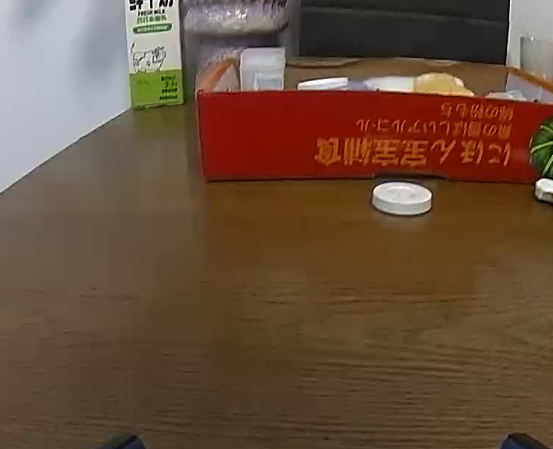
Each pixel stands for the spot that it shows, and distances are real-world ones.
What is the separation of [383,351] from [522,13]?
26.52 inches

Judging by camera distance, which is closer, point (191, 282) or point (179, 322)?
point (179, 322)

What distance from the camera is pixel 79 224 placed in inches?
14.93

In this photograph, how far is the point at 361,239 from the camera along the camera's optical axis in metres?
0.335

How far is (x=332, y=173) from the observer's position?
43.3cm

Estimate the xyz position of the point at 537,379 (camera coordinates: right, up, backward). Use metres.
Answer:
(0.110, -0.063, -0.209)

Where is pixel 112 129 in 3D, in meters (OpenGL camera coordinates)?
(-0.190, 0.113, -0.622)

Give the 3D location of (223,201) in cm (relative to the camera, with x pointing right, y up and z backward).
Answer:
(-3.9, 1.7, -40.3)

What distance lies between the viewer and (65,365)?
0.232m

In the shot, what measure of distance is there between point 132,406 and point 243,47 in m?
0.565

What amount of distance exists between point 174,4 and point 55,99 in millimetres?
305

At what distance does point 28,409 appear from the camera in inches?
8.09

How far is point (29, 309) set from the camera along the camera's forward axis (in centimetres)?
27.6

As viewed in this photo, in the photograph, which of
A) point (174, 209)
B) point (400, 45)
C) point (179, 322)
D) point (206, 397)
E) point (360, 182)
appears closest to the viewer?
point (206, 397)

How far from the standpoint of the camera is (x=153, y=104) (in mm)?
744

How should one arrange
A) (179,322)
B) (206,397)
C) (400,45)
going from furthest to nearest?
(400,45), (179,322), (206,397)

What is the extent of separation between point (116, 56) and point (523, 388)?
79.3 centimetres

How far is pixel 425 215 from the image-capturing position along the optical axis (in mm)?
368

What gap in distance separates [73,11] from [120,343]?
737 mm

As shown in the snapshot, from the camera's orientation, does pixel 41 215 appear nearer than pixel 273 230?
No

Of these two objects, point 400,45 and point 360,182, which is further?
point 400,45

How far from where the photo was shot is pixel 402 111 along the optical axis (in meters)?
0.407

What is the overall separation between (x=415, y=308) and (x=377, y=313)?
2.0 centimetres
